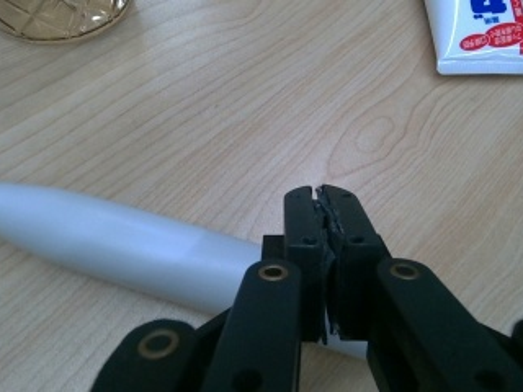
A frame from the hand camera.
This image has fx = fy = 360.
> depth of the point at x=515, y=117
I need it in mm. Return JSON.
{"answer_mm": 168}
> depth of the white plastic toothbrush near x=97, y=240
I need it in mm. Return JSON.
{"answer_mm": 117}
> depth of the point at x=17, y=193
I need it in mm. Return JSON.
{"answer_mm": 125}
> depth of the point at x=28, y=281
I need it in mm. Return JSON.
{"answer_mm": 124}
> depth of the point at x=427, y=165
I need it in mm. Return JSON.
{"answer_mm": 153}
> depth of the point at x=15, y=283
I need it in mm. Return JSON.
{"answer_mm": 124}
